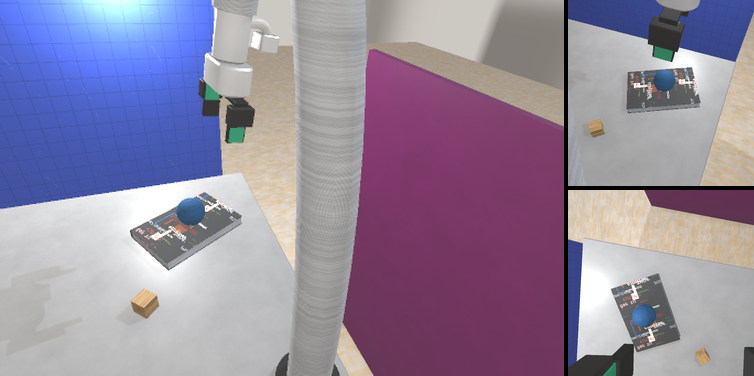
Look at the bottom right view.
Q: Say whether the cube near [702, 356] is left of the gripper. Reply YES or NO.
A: NO
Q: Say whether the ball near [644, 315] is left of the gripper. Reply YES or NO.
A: YES
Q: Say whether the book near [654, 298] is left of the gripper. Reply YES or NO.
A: YES
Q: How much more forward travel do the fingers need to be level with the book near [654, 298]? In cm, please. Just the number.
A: 24.5
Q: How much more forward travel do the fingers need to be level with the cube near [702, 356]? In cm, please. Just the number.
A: 25.9
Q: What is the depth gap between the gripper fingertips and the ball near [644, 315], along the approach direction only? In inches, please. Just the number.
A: 7.7
